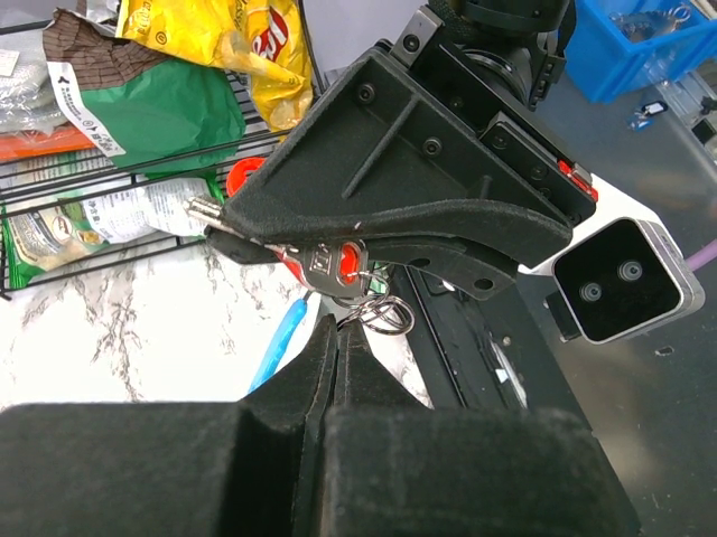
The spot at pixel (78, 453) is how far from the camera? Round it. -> 0.03 m
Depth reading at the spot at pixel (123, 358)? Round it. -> 0.51 m
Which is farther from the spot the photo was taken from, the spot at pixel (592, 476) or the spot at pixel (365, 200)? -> The spot at pixel (365, 200)
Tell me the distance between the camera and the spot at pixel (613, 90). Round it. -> 0.66 m
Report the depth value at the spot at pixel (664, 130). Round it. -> 0.68 m
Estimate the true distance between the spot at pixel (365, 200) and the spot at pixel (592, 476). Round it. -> 0.11 m
